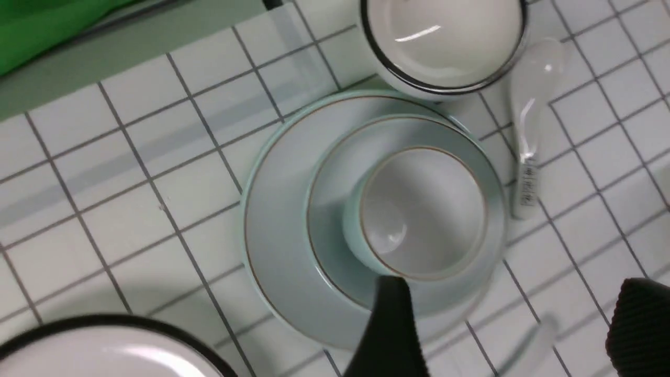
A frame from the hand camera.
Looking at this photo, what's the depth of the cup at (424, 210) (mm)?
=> Roughly 295 millimeters
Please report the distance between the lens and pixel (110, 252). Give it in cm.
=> Roughly 29.0 centimeters
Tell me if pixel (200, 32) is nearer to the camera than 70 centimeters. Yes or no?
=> Yes
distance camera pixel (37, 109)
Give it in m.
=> Roughly 0.292 meters
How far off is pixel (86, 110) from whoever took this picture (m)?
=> Roughly 0.297 meters
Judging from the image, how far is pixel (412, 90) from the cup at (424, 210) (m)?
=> Roughly 0.074 meters
